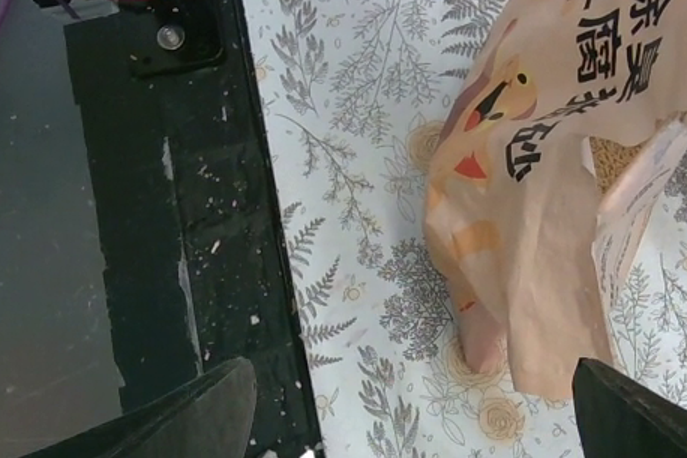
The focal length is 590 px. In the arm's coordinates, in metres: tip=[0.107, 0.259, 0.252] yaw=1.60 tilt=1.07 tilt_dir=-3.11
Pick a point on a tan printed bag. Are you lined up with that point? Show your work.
Tan printed bag: at (614, 45)
Going straight down, the gripper lands at: (419, 399)
Offset right in the image ≈ 0.078 m
Offset up in the image ≈ 0.130 m
Image right, in the arm's axes = (cos(yaw), sin(yaw)) = (cos(1.60), sin(1.60)) = (-0.029, 1.000)
Image up, in the arm's axes = (-sin(yaw), cos(yaw)) = (-1.000, -0.029)
Move = offset right × image right + offset up × image up = 0.078 × (-0.029, 1.000) + 0.130 × (-1.000, -0.029) = (-0.132, 0.074) m
New position = tip + move = (0.107, 0.259) + (-0.132, 0.074) = (-0.025, 0.333) m
Length of the move = √((-0.132)² + 0.074²) = 0.151 m
Lined up (within 0.02 m)? 0.151 ≥ 0.02, so no
